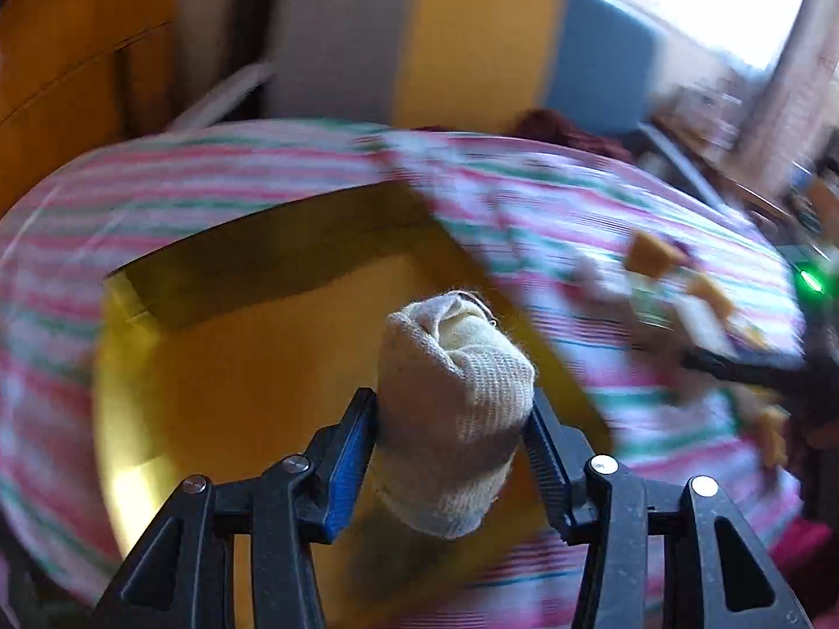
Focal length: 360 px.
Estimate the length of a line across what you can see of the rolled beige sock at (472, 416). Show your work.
Physical size ≈ 4.7 cm
Edges: (378, 408), (526, 421)
Size in pixels = √((526 − 378)² + (421 − 408)²) = 149 px
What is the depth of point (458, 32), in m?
0.724
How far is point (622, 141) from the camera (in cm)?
94.3
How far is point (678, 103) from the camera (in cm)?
111.0
